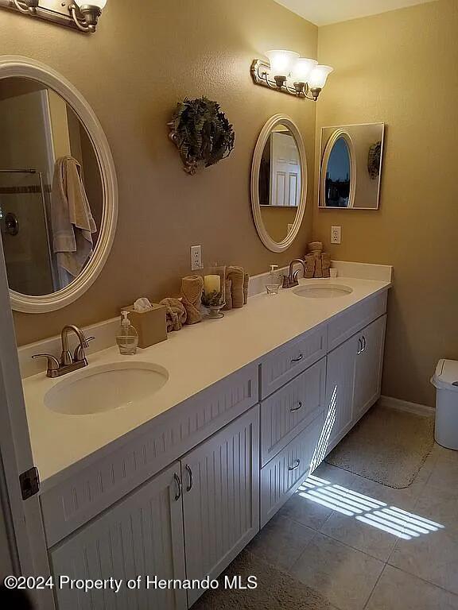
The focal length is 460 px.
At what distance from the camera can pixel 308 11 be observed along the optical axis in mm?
2596

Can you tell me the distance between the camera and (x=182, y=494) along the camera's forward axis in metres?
1.40

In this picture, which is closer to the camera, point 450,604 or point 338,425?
point 450,604

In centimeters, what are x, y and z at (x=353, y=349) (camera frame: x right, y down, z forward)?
(68, 25, 251)

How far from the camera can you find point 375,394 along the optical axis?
2975 mm

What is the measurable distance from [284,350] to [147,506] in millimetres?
793

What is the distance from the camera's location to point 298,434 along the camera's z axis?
2047 mm

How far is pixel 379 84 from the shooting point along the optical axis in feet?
8.82

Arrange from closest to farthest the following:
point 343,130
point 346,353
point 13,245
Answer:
point 13,245 < point 346,353 < point 343,130

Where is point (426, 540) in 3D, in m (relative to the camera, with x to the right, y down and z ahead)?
(0.82, 0.98, 1.91)

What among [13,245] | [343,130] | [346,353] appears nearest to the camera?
[13,245]

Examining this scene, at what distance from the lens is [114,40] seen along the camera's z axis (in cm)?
165

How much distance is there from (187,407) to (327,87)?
93.2 inches

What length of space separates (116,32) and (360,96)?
1659 millimetres

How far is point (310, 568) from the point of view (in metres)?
1.78

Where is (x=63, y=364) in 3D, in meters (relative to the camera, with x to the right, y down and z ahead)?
(-0.56, 0.20, 1.54)

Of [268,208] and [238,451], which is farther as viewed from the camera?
[268,208]

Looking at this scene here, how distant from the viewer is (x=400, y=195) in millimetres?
2750

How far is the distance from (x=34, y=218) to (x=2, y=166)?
0.18 metres

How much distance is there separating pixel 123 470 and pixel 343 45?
2.71 meters

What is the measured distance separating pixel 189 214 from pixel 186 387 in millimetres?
953

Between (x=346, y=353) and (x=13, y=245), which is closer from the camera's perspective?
(x=13, y=245)

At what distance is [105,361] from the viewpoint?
162 centimetres
